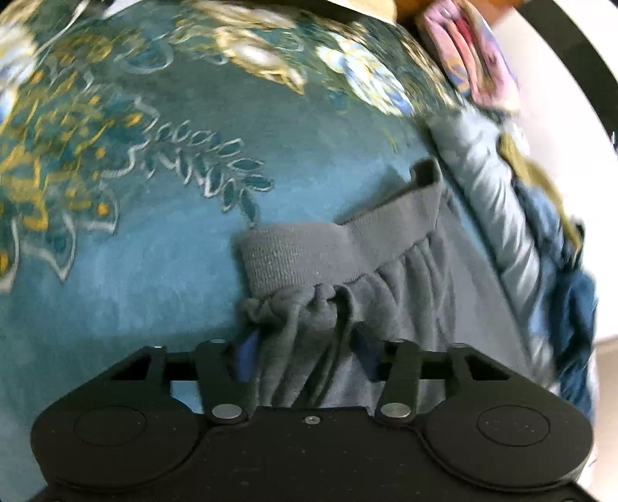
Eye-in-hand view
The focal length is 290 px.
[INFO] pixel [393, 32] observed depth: 60.6 cm
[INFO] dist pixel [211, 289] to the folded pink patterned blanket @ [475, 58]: 101.8 cm
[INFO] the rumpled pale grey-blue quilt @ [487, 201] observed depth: 37.0 cm
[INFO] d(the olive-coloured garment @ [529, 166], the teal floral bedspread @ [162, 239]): 84.2 cm
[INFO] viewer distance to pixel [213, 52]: 23.1 cm
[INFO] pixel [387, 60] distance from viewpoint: 47.7 cm
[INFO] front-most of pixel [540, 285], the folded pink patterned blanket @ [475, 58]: Pixel [540, 285]
